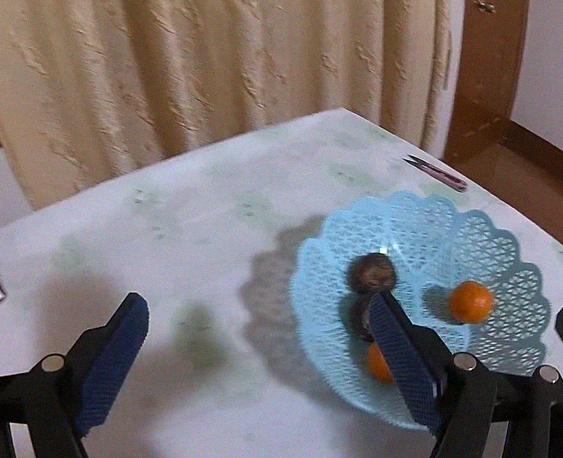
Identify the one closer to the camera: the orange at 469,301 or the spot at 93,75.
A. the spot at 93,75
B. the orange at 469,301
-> B
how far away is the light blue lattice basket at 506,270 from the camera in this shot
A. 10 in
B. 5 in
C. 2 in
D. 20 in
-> A
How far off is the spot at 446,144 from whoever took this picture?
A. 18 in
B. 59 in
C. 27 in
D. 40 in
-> B
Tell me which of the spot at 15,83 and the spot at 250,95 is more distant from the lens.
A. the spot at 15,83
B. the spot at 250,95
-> B
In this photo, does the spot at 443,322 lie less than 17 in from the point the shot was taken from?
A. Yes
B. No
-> A
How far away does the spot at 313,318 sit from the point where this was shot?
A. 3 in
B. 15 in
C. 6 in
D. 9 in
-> D
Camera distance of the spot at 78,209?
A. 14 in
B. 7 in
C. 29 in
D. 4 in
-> A
